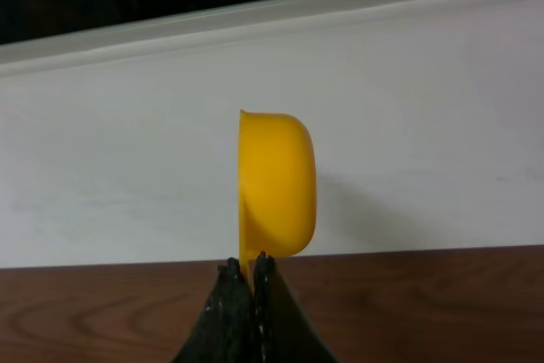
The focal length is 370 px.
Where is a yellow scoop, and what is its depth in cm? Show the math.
Pixel: (277, 161)
Edge pixels: (239, 194), (315, 194)
Size in the image = 315 - 239 = 76 px
Real size ~ 2.2 cm
Depth = focal length * real size / size in the image = 370 * 2.2 / 76 = 10.7 cm
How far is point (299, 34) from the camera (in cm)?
39.3
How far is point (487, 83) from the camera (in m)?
0.41
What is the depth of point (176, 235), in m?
0.58
